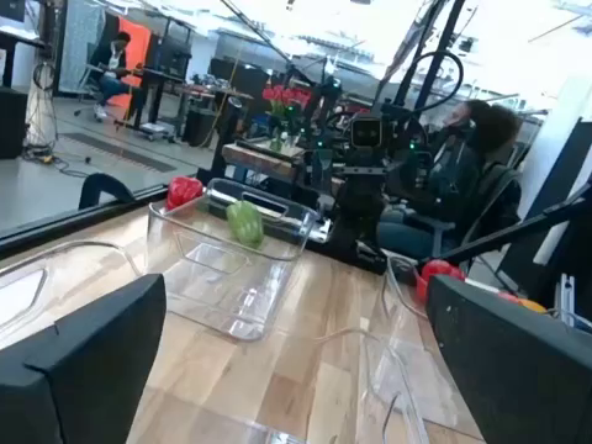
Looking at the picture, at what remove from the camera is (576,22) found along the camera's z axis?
440.1cm

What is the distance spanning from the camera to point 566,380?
0.222 feet

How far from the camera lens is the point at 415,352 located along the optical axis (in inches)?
20.20

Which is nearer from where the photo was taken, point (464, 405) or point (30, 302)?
point (30, 302)

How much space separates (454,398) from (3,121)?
3.77 m

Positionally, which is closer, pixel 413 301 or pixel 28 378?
pixel 28 378

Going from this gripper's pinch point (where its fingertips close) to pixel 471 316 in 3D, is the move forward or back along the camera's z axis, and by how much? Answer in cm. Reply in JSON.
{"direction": "back", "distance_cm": 1.9}

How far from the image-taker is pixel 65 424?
0.195 ft

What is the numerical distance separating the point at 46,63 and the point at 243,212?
427.9 centimetres

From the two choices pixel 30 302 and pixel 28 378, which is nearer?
pixel 28 378

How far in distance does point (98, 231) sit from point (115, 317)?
0.53 m

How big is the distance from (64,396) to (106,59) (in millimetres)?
5720

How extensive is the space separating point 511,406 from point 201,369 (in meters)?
0.32

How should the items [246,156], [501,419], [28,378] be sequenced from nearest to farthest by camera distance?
[28,378], [501,419], [246,156]

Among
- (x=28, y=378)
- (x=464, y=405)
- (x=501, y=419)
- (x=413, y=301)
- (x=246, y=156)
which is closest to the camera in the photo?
(x=28, y=378)

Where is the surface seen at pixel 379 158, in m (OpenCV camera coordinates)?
(0.121, -0.093, 0.601)

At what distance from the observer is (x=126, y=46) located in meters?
4.87

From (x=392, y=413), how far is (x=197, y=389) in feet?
0.61

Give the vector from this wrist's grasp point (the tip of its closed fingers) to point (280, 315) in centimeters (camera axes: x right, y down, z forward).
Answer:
(-2.1, 9.5, 38.4)

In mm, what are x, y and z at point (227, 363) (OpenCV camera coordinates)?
(-65, 134, 372)

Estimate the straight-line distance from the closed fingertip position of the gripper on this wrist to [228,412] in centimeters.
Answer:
25.1

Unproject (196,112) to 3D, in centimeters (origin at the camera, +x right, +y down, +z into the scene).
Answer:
(-150.3, -164.3, 592.2)

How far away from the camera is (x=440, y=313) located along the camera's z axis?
0.339 ft

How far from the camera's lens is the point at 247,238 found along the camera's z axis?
67.5 cm

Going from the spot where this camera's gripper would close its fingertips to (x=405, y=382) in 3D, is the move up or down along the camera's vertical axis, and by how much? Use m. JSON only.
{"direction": "down", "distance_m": 0.154}

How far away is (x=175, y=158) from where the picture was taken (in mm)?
5058

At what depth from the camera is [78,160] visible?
12.303ft
